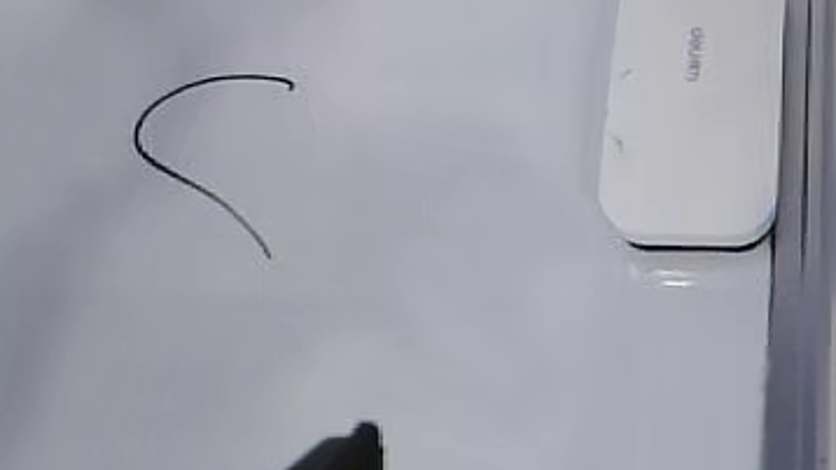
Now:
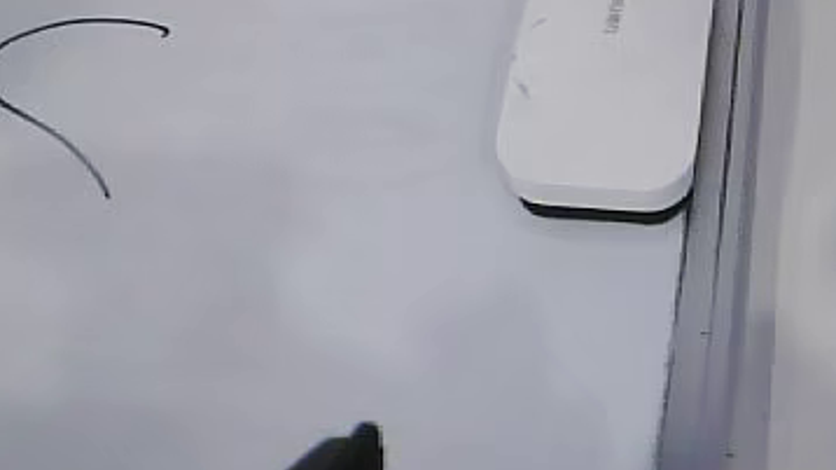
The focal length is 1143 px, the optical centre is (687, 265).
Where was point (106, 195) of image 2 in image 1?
[267, 256]
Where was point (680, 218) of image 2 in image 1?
[767, 244]
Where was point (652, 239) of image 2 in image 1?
[744, 265]
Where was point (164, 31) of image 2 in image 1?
[290, 85]
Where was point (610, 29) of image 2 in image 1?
[691, 76]
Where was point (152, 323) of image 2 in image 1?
[324, 371]
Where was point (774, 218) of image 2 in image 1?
out of view
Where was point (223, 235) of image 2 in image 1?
[370, 284]
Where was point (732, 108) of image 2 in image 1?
[806, 124]
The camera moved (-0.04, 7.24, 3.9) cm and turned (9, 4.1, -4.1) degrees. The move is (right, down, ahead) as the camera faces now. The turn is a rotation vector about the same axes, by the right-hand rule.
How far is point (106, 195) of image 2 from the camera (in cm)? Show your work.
Same point in image 1: (267, 256)
Lens distortion: small
Without the rotation = (267, 256) rotated by (-9, -4.1, 4.1) degrees = (162, 405)
Shift in y = 405 − 195 = 210 px
Pixels from centre = 405 − 265 = 140 px
Depth = (focal length × move down − pixels from centre × move ahead) ÷ shift = (1143 × 7.24 − 140 × 3.9) ÷ 210 = (8275.32 − 546) ÷ 210 = 7729.32 ÷ 210 = 36.8 cm
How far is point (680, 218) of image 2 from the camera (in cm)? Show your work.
Same point in image 1: (767, 244)
Lens distortion: small
Without the rotation = (767, 244) rotated by (-9, -4.1, 4.1) degrees = (680, 427)
Shift in y = 427 − 218 = 209 px
Pixels from centre = 427 − 265 = 162 px
Depth = (focal length × move down − pixels from centre × move ahead) ÷ shift = (1143 × 7.24 − 162 × 3.9) ÷ 209 = (8275.32 − 631.8) ÷ 209 = 7643.52 ÷ 209 = 36.6 cm
